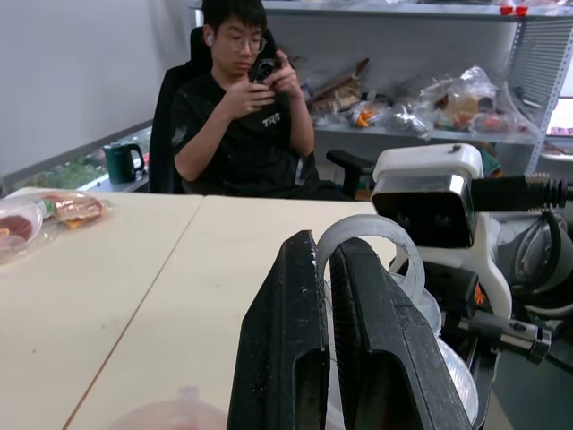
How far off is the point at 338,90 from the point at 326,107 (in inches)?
3.75

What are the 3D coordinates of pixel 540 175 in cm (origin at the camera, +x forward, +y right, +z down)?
(13.8, 10.1, -1.7)

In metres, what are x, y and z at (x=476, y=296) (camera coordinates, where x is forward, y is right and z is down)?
(0.164, 0.089, 0.037)

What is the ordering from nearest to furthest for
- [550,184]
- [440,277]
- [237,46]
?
1. [550,184]
2. [440,277]
3. [237,46]

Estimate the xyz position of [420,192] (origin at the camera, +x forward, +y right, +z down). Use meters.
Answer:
(0.147, 0.056, -0.011)

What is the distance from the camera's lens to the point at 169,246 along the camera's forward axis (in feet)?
1.764

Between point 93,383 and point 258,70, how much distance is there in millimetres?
836

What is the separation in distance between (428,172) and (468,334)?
7.1 cm

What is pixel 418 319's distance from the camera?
6.8 centimetres

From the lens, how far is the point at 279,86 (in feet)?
3.115

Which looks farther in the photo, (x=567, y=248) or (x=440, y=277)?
(x=567, y=248)

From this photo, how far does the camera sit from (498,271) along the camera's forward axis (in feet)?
0.566

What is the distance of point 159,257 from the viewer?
0.512 m

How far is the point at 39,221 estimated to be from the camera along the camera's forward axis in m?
0.526

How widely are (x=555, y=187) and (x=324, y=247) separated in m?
0.107

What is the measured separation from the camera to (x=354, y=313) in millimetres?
66

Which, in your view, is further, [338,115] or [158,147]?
[338,115]

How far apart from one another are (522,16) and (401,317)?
1694 mm

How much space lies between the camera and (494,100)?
139.0cm

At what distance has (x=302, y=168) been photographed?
1.141 meters

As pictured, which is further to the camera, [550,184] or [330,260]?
[550,184]

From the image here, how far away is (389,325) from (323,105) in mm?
1578

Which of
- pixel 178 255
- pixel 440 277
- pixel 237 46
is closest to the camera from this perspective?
pixel 440 277
